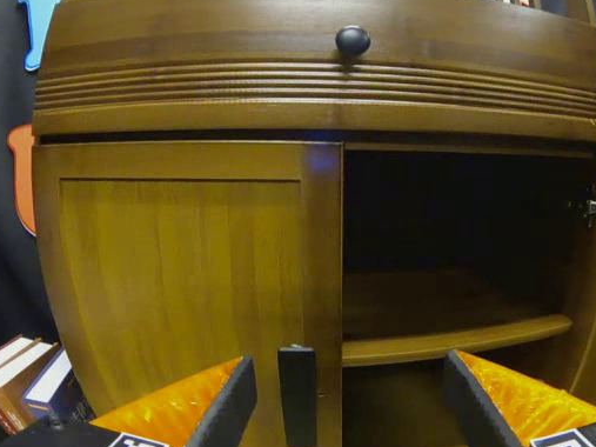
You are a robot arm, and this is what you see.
How far from the camera would you say the shoe cabinet seen at 326,85 is, in inches? No need to be exact. Leave out the unit.
10
How long would a straight line from the shelf seen at 449,338 to the round knob seen at 352,40 be, in inches? No need to be exact. Leave out the unit.
12
How far off is the round knob seen at 352,40 from whoever took this picture, in inches? No need to be exact. Leave out the unit.
10
What distance separates the shelf seen at 449,338 from the camera, in inches? No need to be exact. Leave out the unit.
13
Give me the depth of the point at 211,342. Use inches. No need to be exact. Leave out the unit.
12
Range to the point at 348,74, in inches? No need to be exact. Leave out the unit.
10
Depth to the point at 595,320, please. Use inches. No need to be exact. Leave out the unit.
11
Work out how far the point at 239,305 is from the camera's viewpoint. Use inches. No need to be exact. Leave out the unit.
12
